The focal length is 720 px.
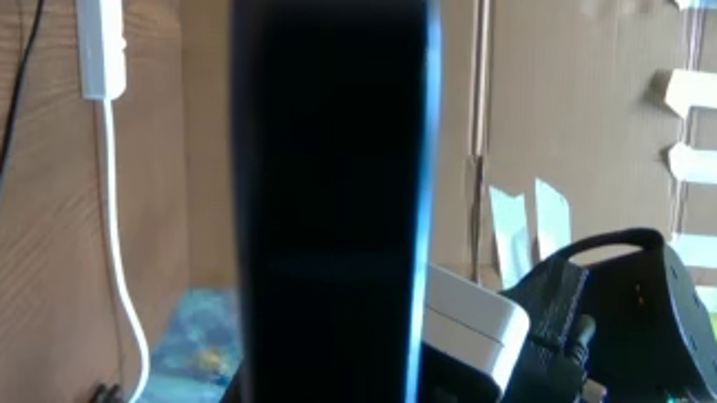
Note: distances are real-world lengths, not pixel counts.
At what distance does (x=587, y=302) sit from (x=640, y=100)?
34.75 inches

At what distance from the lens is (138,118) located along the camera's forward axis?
2.680 ft

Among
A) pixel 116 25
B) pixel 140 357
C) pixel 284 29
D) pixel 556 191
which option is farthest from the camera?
pixel 556 191

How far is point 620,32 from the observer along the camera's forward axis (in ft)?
3.388

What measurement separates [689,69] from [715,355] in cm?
89.7

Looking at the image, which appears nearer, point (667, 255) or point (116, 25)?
point (667, 255)

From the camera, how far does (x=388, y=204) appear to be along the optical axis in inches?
2.12

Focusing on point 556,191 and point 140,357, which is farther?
point 556,191

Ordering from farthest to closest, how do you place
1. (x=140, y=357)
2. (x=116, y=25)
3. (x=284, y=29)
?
(x=140, y=357) > (x=116, y=25) > (x=284, y=29)

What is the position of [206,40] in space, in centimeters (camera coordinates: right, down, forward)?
(-22.2, -23.4, 102.6)

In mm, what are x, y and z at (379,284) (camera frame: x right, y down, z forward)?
(2, 6, 57)

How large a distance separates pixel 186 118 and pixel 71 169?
0.444m

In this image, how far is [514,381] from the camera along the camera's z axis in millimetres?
193

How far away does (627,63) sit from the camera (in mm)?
1046

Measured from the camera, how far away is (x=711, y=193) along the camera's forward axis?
43.70 inches

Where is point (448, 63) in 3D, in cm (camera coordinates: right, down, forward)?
(13.0, -20.2, 103.9)

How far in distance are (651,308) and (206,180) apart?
0.901m

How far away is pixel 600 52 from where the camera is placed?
1040 mm

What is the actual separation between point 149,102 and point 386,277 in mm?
850

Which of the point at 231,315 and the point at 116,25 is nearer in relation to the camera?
the point at 116,25

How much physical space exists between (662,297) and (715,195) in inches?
37.81

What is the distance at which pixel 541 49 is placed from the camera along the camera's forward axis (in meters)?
1.036

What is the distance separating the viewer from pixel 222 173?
1.090m
